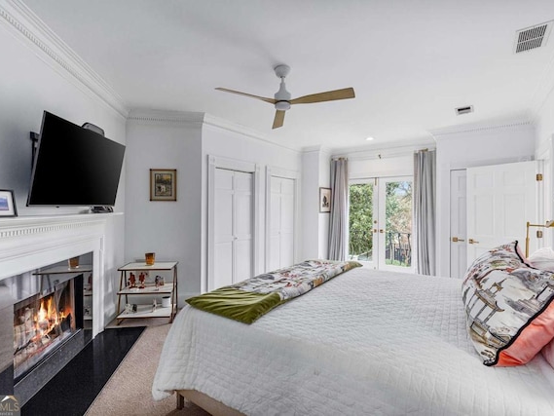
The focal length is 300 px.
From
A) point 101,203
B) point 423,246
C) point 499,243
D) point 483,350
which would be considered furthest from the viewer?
point 423,246

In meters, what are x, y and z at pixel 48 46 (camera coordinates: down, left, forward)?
(-1.12, 1.59, 2.07)

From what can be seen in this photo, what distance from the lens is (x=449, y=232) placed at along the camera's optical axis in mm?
4391

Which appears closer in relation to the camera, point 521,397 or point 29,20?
point 521,397

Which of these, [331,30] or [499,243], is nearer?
[331,30]

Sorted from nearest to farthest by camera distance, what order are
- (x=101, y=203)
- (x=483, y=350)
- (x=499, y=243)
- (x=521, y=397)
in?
(x=521, y=397) → (x=483, y=350) → (x=101, y=203) → (x=499, y=243)

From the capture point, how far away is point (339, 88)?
9.26 ft

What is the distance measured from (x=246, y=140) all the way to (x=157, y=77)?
1.89m

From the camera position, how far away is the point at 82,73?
8.15ft

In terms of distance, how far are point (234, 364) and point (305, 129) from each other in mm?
3424

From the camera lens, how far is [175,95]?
3.07 m

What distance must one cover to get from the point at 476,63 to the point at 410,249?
345cm

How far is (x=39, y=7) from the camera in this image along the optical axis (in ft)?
5.73

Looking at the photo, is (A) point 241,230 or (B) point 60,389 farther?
(A) point 241,230

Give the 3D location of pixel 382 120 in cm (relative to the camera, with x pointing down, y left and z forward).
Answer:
(-112, -134, 390)

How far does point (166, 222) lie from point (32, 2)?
2.36 meters

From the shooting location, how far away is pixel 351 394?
47.6 inches

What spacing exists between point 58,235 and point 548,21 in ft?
11.8

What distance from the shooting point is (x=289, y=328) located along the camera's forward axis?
4.94ft

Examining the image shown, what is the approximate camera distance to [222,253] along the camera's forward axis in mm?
4135

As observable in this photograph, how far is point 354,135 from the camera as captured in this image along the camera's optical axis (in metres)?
4.69

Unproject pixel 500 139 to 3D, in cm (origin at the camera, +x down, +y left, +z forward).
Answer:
(-88, -290, 400)

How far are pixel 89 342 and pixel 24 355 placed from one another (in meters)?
0.82
